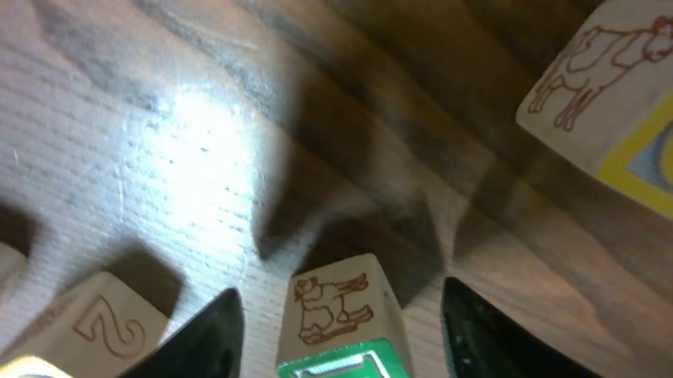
**Question:** Compared to the block at (342,331), does the wooden cube at (596,106) lie to the left or the right in this wrist-camera image?
**Answer:** Right

**Question:** Given the block at (342,331), is the wooden cube at (596,106) down or up from it in the picture?
**Answer:** Up

**Question:** To get the wooden cube at (596,106) over to the block at (342,331), would it have to move closer to the camera or farther from the camera?
**Answer:** Farther

